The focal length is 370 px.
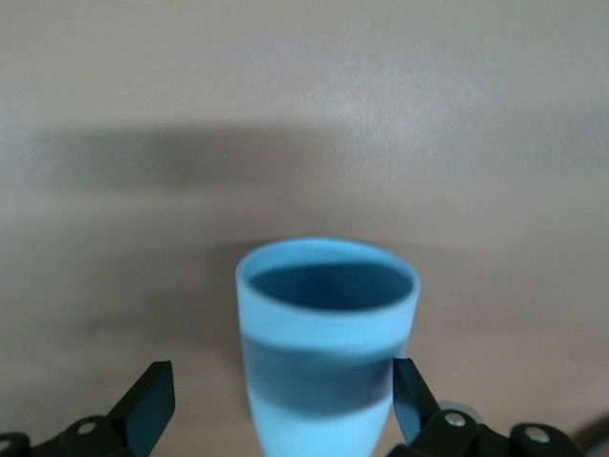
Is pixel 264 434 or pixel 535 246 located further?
pixel 535 246

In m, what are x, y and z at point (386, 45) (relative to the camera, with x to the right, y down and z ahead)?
(0.038, -0.085, 0.173)

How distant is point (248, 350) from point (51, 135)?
139 mm

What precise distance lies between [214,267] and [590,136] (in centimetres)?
19.8

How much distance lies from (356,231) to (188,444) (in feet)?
0.528

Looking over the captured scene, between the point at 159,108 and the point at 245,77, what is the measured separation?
0.144 feet

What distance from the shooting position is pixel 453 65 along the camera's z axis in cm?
17.4

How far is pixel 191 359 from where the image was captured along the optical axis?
207mm

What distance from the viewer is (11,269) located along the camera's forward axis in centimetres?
19.4

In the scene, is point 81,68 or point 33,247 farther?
point 33,247

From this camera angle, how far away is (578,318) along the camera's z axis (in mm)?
197

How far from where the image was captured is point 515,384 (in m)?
0.206

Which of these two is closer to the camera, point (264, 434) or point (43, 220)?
point (264, 434)

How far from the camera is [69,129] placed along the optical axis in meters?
0.178

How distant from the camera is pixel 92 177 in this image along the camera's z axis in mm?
183

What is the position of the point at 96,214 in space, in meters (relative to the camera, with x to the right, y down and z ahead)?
(-0.105, -0.007, 0.187)

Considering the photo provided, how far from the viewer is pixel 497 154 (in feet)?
0.589
